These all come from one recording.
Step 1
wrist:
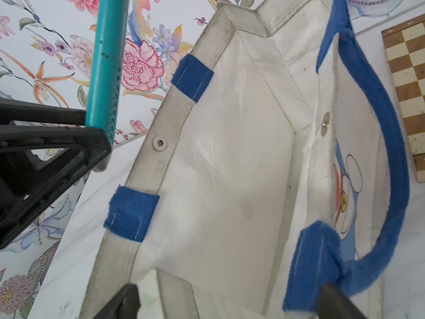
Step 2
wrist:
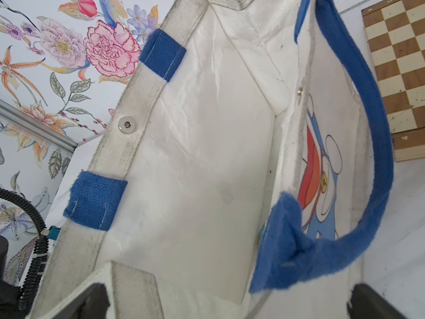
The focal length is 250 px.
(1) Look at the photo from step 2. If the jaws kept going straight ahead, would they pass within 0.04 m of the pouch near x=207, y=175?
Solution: No.
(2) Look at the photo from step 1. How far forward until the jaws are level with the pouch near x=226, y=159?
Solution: 0.192 m.
